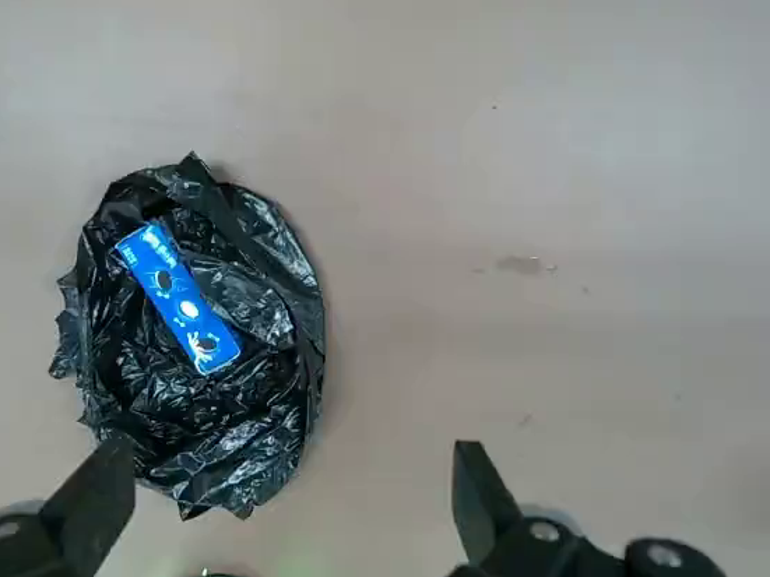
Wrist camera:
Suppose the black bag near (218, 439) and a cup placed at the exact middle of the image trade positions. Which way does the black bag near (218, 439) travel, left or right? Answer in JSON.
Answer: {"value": "right"}
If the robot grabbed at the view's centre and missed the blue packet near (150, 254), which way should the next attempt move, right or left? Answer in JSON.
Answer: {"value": "left"}
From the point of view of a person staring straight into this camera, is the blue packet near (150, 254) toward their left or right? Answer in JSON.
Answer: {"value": "right"}
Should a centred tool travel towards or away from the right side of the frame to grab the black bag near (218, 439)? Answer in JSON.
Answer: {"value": "away from"}
